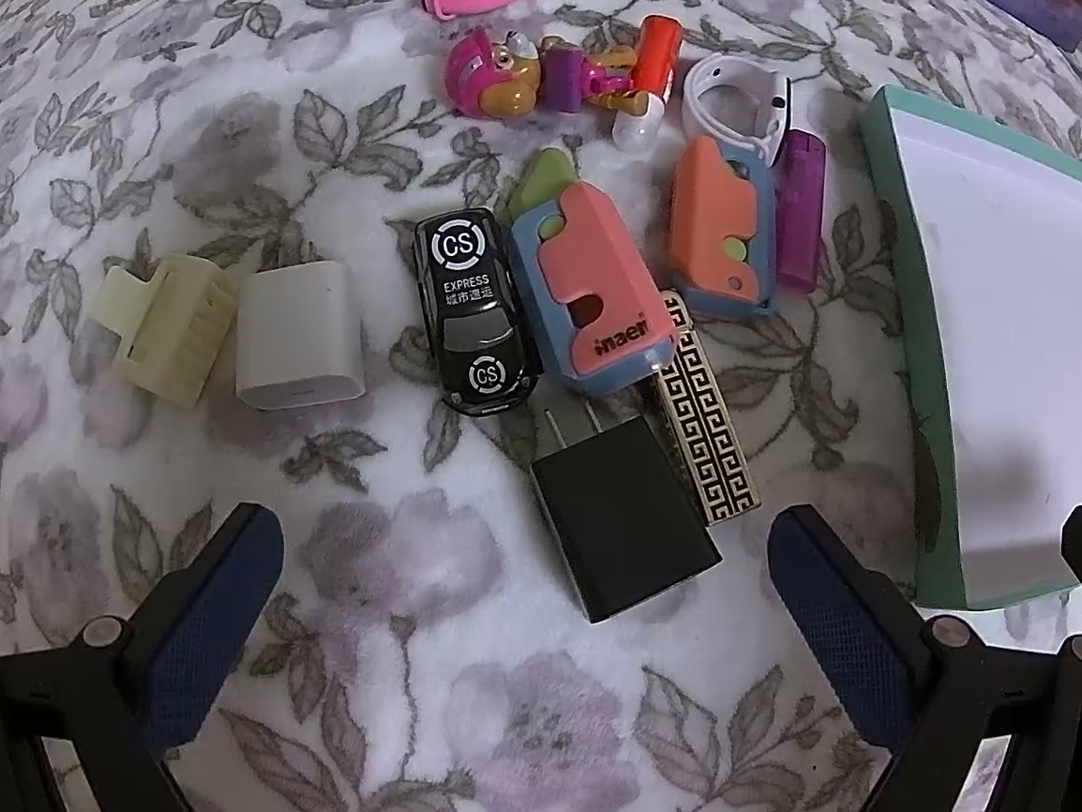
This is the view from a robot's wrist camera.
To make the white charger block at (297, 315) bump the black toy car by a sideways shove, should the shove go rightward or leftward, as the camera sees it?
rightward
If a visual-servo error is the black toy car's pixel position minus the white charger block at (297, 315)'s, does the x part of that error point right or left?
right
